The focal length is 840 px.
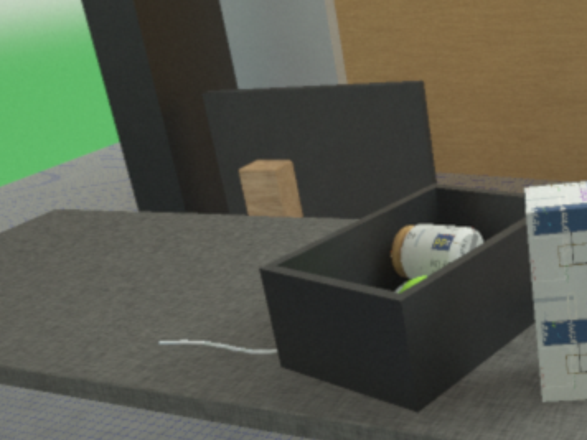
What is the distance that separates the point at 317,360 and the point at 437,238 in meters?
0.199

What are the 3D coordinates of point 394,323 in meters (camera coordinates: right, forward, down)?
(0.094, 0.770, 0.097)

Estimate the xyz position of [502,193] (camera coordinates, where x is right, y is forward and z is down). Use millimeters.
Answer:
(251, 993, -32)

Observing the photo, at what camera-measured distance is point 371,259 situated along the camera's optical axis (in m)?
1.000

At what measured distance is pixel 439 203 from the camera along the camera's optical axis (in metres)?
1.070

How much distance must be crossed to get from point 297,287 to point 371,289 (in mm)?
100

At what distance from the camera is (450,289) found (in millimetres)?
802

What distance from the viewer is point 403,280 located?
1043mm

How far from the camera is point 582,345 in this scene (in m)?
0.732

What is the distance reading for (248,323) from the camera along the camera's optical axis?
1.067m

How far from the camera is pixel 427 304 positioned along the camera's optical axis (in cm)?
78.0

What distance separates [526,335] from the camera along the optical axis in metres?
0.892

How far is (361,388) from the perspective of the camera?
0.841 m

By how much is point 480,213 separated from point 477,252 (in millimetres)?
206

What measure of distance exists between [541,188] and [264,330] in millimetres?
420

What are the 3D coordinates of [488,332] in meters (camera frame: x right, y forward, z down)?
(0.203, 0.855, 0.117)

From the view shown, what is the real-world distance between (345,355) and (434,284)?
0.412 ft
